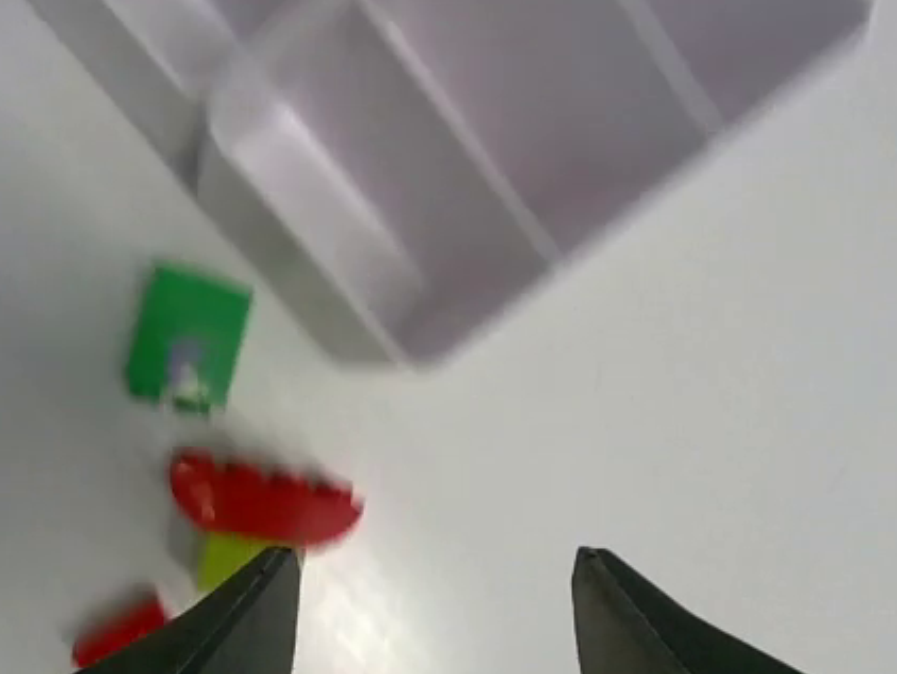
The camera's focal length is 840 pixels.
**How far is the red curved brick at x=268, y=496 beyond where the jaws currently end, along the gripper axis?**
3.2 in

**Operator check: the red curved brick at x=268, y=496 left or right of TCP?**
left

